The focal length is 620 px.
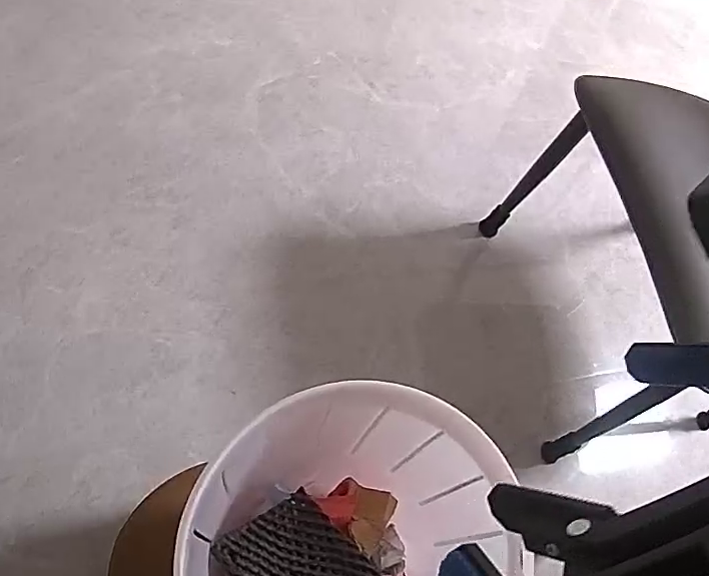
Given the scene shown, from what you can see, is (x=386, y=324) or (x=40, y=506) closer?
(x=40, y=506)

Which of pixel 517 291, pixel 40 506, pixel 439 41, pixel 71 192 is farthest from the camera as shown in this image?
pixel 439 41

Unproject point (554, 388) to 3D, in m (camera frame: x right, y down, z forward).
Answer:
(0.363, 0.162, 1.057)

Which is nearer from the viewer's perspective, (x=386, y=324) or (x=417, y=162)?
(x=386, y=324)

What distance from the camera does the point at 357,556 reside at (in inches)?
18.70

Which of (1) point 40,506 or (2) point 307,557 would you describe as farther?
(1) point 40,506

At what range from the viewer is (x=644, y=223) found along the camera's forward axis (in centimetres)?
71.0

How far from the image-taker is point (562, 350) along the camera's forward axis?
109.4 cm

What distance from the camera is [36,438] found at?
2.708 feet

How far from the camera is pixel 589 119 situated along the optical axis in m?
0.783

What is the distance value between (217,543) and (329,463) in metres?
0.124

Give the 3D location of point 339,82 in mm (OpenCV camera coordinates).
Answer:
(-13, -429, 1252)

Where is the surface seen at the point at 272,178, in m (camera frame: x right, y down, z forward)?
(-0.142, -0.199, 1.110)

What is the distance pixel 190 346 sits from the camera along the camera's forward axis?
94.1cm

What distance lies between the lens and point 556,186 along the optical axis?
126.2cm

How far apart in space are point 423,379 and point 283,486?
0.488 metres

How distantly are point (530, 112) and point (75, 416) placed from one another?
1.138 metres

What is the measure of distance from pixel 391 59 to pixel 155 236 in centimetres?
67.5

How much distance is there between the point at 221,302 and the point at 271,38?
64.6 centimetres

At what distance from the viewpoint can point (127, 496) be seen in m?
0.822

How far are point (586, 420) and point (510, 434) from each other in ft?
0.547

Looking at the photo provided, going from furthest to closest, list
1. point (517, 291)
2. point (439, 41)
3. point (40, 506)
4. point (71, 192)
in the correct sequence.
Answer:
point (439, 41) → point (517, 291) → point (71, 192) → point (40, 506)

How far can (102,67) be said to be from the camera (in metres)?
1.160
